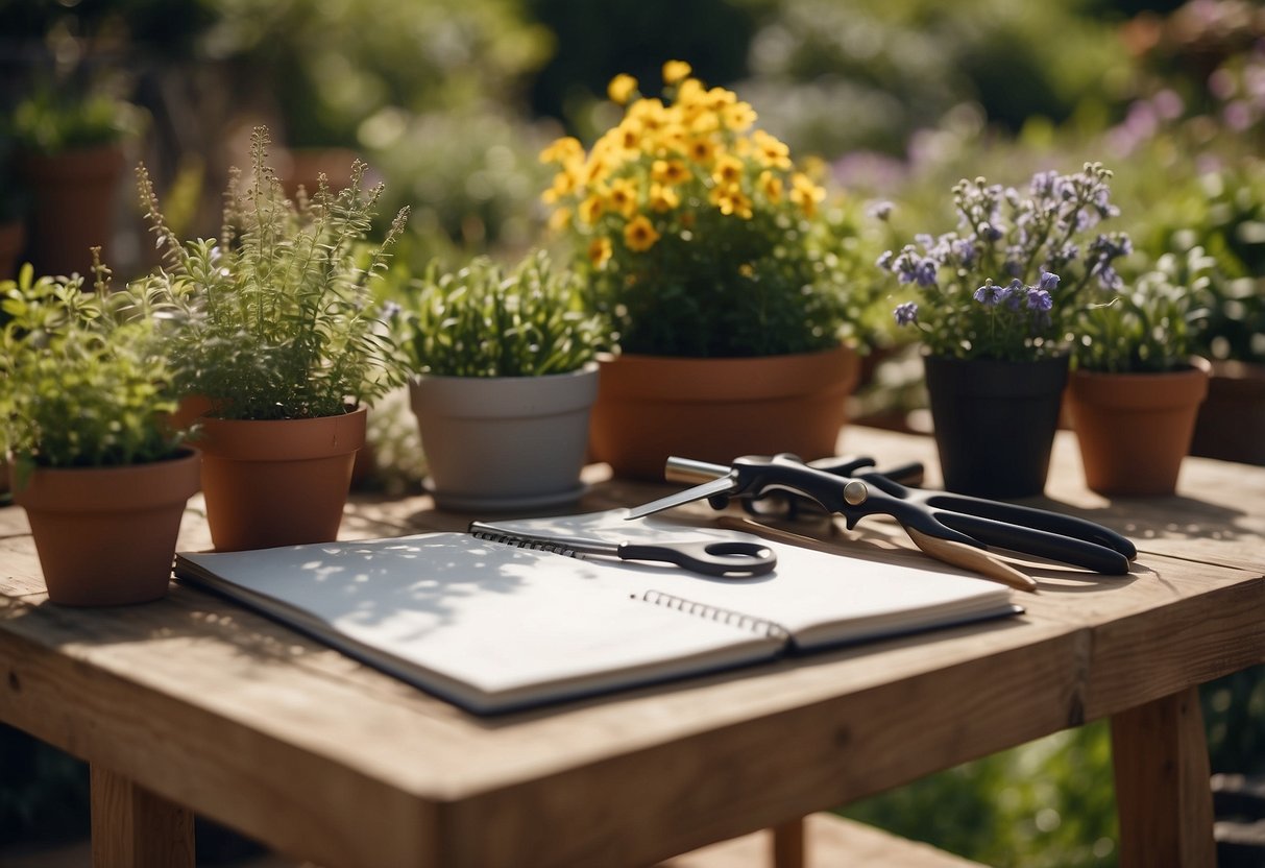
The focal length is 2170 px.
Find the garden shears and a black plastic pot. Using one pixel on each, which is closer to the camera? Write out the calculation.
Garden shears: at (908, 507), depth: about 120.2 cm
Black plastic pot: at (995, 423), depth: about 134.5 cm
Depths: 120.2 < 134.5
Closer to the camera: garden shears
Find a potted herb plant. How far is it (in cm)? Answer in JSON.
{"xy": [277, 348], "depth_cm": 117.3}
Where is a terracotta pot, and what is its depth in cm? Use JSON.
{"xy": [718, 408], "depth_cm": 139.5}
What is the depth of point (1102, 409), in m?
1.384
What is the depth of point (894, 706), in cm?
101.3
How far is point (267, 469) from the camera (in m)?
1.198
